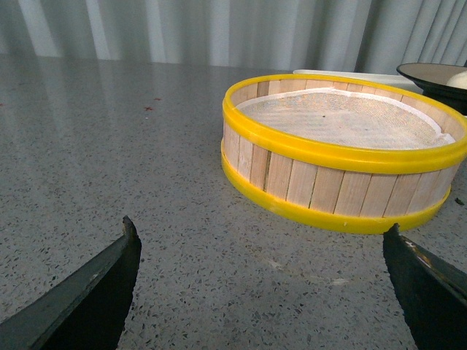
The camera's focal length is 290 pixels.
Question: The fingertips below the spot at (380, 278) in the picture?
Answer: no

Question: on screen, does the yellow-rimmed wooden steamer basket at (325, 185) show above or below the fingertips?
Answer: above

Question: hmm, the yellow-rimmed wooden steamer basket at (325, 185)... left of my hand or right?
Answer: right

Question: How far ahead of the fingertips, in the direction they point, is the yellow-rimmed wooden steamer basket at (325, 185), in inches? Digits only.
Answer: 4

